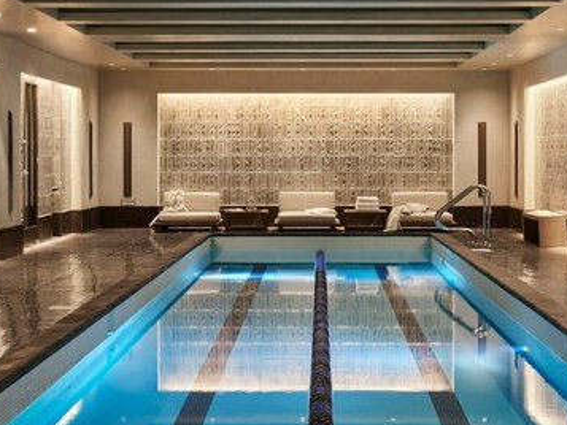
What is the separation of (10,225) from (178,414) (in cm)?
896

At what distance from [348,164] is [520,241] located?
478 centimetres

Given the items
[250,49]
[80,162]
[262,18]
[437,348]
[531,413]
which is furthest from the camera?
[80,162]

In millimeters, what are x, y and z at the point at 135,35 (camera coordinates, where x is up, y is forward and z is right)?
(2438, 14464, -2033)

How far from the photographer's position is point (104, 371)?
27.1 ft

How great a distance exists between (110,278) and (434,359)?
15.8 ft

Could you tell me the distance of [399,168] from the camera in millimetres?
21526

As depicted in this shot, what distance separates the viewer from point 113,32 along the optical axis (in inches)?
577

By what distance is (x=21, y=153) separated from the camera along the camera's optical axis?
52.8 feet

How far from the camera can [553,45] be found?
53.0 ft

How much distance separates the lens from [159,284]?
11.9 metres

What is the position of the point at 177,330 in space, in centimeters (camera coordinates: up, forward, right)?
(-112, 1009, -101)

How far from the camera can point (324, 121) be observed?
21.5m

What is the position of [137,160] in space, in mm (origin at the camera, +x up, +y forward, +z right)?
(1050, 21440, -2963)

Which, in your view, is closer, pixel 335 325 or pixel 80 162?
pixel 335 325

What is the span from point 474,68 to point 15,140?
931 cm

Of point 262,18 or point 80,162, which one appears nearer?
point 262,18

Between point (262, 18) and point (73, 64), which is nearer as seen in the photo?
point (262, 18)

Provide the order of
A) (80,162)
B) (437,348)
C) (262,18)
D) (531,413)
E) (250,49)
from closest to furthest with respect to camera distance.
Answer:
(531,413), (437,348), (262,18), (250,49), (80,162)

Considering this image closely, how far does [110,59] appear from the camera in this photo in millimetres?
18590

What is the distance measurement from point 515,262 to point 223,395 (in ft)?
25.9

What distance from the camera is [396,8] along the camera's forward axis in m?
12.7

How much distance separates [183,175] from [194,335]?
12072 millimetres
